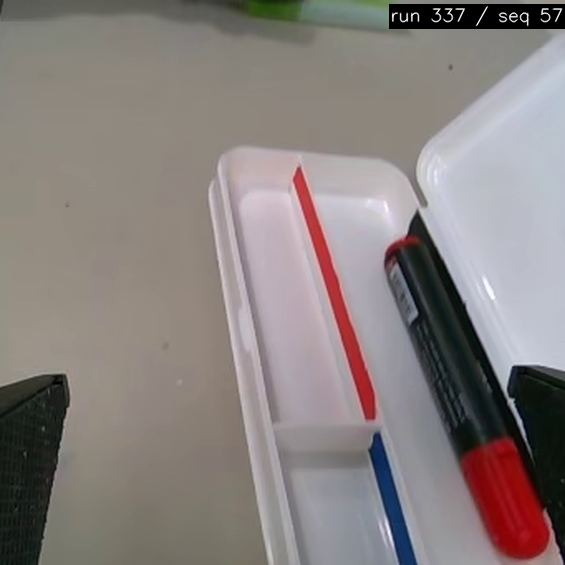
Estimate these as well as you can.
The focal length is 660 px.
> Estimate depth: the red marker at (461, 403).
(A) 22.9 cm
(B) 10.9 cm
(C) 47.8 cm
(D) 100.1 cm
A
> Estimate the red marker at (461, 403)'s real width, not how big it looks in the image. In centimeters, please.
1.8 cm
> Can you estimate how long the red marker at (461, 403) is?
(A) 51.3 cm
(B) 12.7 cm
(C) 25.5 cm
B
